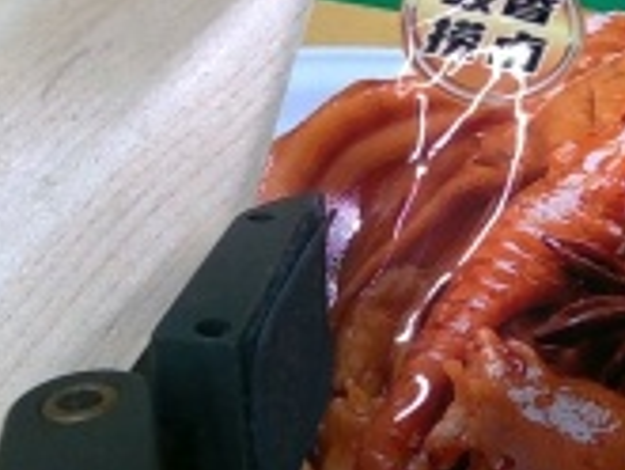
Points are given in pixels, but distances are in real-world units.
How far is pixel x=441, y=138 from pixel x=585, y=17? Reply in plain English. Close to 1.1 inches.
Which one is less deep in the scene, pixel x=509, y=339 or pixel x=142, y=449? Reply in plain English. Pixel x=142, y=449 is in front.
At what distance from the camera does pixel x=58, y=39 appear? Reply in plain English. 4.8 inches.
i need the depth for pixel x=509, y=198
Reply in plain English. About 4.2 inches.
